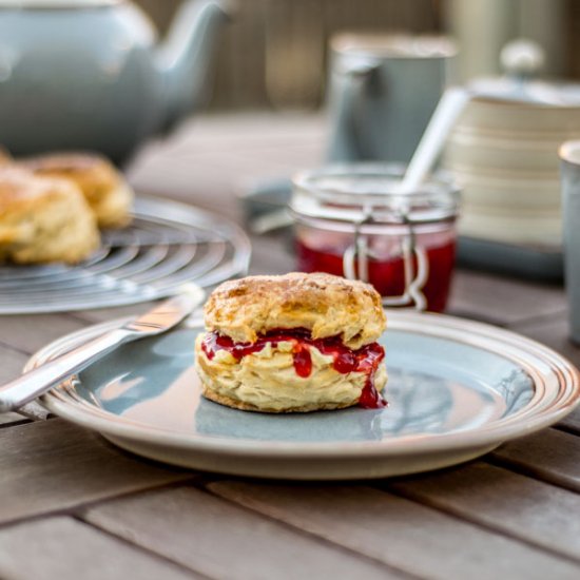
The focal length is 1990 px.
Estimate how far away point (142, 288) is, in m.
1.026
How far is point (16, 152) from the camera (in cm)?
128.1
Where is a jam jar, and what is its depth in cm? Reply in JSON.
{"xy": [379, 231], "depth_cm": 96.7}
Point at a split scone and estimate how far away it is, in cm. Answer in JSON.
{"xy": [292, 345], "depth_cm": 78.4}
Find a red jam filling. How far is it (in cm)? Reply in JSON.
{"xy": [305, 360], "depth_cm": 78.4}
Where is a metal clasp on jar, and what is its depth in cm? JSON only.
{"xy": [407, 252], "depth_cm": 96.9}
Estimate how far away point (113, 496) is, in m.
0.727
